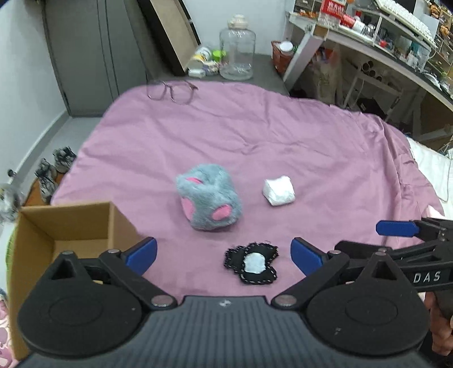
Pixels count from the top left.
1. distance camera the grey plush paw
250 mm
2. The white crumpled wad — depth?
307 mm
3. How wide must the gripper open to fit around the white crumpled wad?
47 mm
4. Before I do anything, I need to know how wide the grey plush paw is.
75 mm
